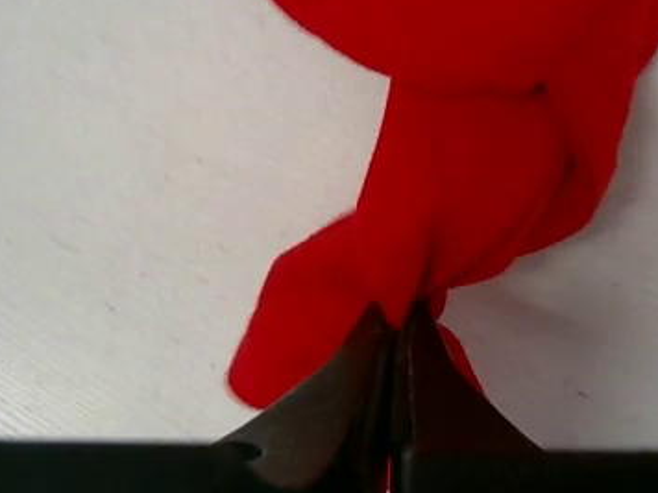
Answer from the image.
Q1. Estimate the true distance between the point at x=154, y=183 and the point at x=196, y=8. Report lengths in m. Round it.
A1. 0.05m

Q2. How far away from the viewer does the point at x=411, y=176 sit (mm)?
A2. 163mm

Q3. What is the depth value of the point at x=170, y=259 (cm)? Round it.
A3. 23cm

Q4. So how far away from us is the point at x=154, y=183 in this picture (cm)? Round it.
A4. 22cm

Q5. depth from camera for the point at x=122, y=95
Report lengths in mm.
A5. 216mm

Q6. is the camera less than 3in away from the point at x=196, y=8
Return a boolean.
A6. False

